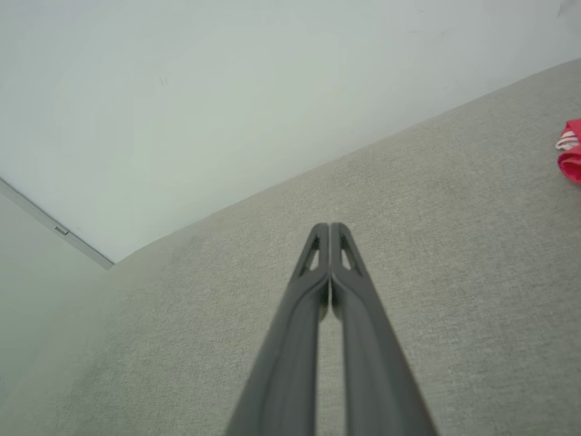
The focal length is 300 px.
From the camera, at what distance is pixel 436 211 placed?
0.877ft

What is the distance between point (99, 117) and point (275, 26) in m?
0.496

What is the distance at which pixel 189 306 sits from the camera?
1.265 feet

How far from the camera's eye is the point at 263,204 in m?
0.505

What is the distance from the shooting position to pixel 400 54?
54.0cm

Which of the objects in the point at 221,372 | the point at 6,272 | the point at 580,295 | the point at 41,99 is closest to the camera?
the point at 580,295

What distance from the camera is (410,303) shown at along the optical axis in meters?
0.219

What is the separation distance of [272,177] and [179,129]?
0.806 ft

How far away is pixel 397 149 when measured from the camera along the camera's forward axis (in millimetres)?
402

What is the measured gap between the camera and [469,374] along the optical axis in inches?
6.64

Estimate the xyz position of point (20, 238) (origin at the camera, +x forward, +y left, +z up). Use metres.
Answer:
(0.945, 0.802, -0.062)

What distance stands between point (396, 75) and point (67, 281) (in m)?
1.144

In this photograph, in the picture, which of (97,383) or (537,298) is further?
(97,383)

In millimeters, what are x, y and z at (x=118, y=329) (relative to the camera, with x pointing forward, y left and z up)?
(452, 247, -161)

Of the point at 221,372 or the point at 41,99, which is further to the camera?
the point at 41,99

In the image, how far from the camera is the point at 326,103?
24.65 inches

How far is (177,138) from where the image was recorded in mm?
759

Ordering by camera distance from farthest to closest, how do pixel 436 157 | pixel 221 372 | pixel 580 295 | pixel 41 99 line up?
pixel 41 99 → pixel 436 157 → pixel 221 372 → pixel 580 295

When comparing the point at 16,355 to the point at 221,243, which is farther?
the point at 16,355

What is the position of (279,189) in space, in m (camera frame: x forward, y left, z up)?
(0.527, 0.018, 0.052)

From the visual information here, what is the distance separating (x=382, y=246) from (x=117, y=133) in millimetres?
768

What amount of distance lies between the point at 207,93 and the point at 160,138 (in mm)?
187

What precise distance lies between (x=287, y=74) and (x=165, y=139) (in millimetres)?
354
